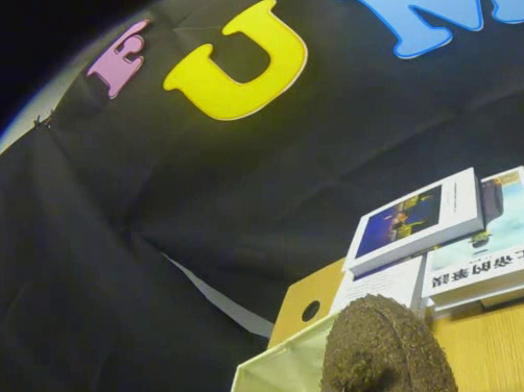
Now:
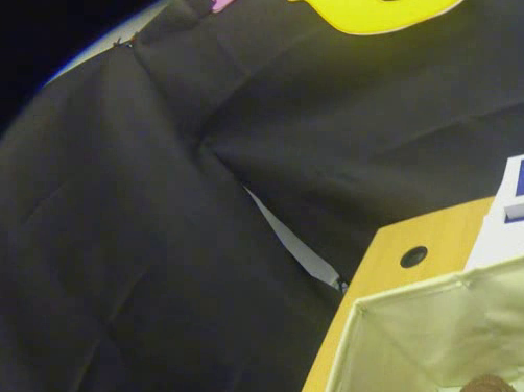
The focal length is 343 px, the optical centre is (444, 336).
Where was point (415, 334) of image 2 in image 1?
[280, 381]
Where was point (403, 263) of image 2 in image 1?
[304, 317]
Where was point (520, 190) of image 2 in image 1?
[359, 251]
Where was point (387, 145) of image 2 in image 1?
[276, 215]
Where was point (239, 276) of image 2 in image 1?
[185, 342]
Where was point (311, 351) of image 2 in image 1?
out of view
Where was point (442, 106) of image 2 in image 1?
[309, 176]
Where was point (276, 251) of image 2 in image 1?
[211, 315]
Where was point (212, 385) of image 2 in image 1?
out of view
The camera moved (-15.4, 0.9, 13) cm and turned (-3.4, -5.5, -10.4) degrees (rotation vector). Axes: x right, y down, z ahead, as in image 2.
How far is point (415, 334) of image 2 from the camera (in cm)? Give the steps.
Match in image 1: (280, 381)
Lens distortion: too large to triangulate
Estimated depth ≈ 29.7 cm
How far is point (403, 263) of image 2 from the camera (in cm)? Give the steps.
Match in image 1: (304, 317)
Lens distortion: too large to triangulate
Estimated depth ≈ 64.6 cm
